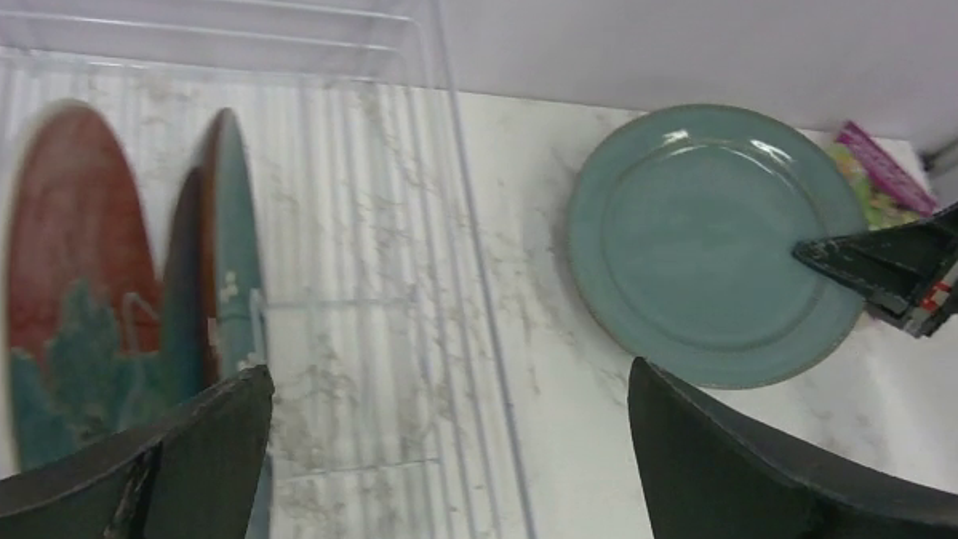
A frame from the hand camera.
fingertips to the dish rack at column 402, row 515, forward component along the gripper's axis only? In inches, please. 2.7 inches
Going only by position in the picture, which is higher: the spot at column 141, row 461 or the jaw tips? the jaw tips
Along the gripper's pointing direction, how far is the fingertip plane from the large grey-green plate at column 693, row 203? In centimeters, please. 28.5 centimeters
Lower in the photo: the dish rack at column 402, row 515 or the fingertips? the dish rack at column 402, row 515
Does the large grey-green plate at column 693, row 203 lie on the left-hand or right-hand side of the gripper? right
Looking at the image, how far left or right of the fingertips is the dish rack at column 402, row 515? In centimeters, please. 3.2 centimeters to the left
